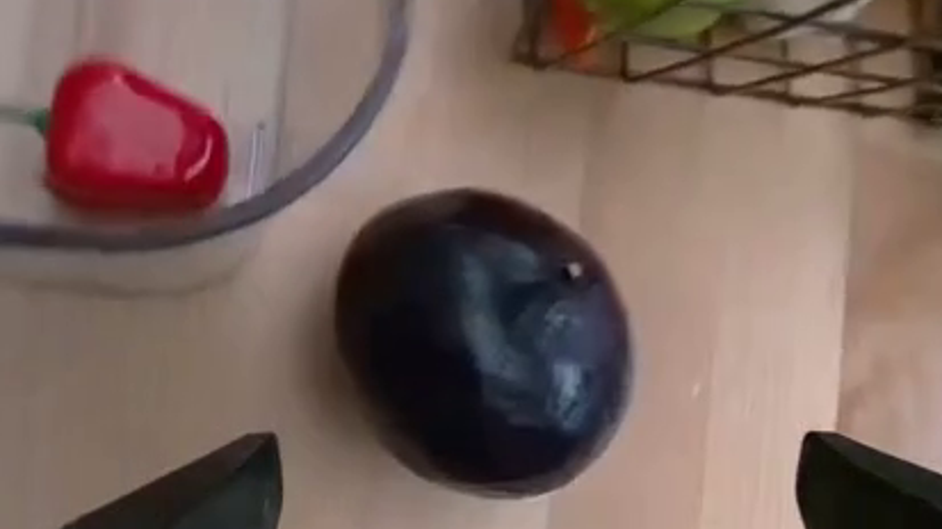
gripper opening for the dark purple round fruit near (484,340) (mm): 59
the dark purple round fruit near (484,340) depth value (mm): 140
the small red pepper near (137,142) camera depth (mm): 151
